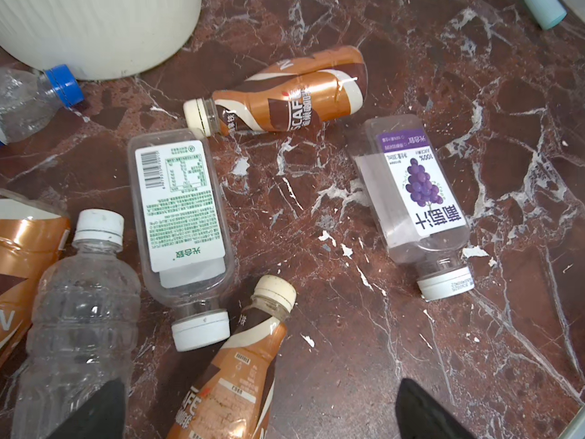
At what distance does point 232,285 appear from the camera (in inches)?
10.08

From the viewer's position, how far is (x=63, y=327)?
16.8 cm

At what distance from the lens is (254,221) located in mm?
279

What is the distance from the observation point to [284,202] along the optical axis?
292 millimetres

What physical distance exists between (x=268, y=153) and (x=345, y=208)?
0.090 metres

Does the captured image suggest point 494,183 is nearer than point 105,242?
No

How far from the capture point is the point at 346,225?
0.301 meters

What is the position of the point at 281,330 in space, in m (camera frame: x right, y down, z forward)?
(-0.009, 0.075, 0.222)

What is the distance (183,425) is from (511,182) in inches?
15.35

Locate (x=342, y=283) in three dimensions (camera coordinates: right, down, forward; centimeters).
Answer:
(4.3, 5.4, 28.2)

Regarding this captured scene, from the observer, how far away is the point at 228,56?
32.9 centimetres

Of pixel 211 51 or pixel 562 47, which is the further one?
pixel 562 47

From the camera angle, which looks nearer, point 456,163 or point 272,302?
point 272,302

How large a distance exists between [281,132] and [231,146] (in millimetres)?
54

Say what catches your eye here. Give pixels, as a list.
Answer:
- clear white-capped bottle [81,330]

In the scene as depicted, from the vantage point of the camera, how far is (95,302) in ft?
0.587

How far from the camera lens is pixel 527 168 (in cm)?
38.0

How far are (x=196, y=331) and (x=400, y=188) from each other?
20.0cm
